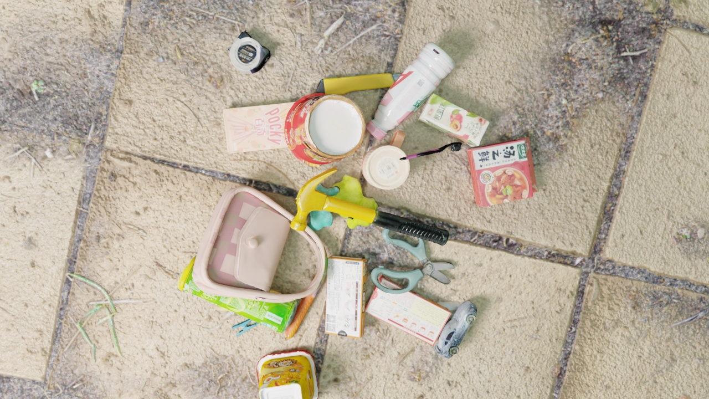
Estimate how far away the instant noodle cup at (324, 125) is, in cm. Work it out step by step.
Opposite edges: (283, 131), (365, 131)
True size across the view ~ 14.6 cm
Size in the image = 365 - 283 = 82 px
Focal length ~ 510 px
Distance from the camera = focal length * true size / size in the image = 510 * 14.6 / 82 = 90.8 cm
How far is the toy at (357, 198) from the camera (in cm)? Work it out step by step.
Opposite edges: (344, 175), (367, 226)
True size across the view ~ 10.7 cm
Size in the image = sqrt((367 - 344)**2 + (226 - 175)**2) = 56 px
Distance from the camera = focal length * true size / size in the image = 510 * 10.7 / 56 = 97.4 cm
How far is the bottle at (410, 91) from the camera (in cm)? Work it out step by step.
Opposite edges: (444, 51), (371, 134)
True size across the view ~ 20.5 cm
Size in the image = sqrt((444 - 371)**2 + (134 - 51)**2) = 111 px
Distance from the camera = focal length * true size / size in the image = 510 * 20.5 / 111 = 94.2 cm
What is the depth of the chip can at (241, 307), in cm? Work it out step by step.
Opposite edges: (183, 270), (292, 318)
True size across the view ~ 22.8 cm
Size in the image = sqrt((292 - 183)**2 + (318 - 270)**2) = 119 px
Distance from the camera = focal length * true size / size in the image = 510 * 22.8 / 119 = 97.7 cm
